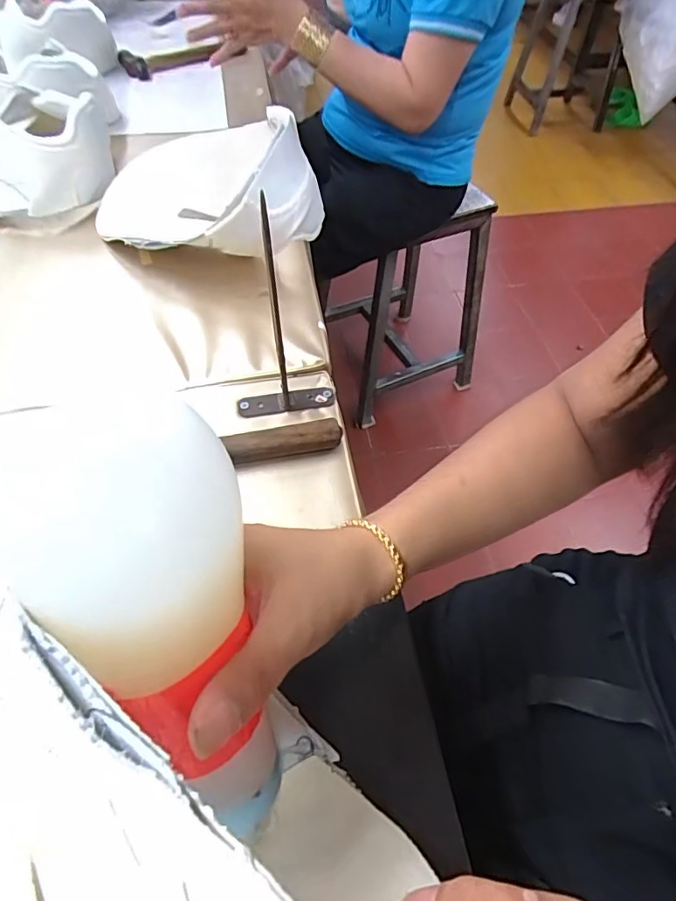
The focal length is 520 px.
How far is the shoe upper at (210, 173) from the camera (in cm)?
56.1
